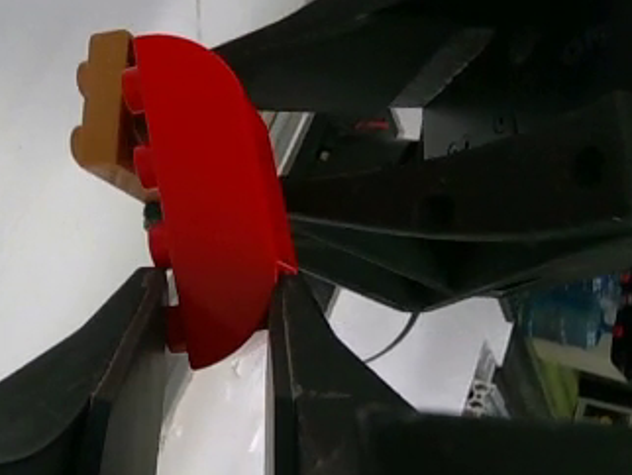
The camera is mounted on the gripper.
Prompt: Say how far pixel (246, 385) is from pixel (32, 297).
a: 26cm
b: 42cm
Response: a

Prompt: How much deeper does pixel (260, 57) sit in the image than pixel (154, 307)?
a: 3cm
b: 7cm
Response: b

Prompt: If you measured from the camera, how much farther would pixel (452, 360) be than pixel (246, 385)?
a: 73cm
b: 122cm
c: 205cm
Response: a

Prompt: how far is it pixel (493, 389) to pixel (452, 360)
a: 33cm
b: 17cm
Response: b

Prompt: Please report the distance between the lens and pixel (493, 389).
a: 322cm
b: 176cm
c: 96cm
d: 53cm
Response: c

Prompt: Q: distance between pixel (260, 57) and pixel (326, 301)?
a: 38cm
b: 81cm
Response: a

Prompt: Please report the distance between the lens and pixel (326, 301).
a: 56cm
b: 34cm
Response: a

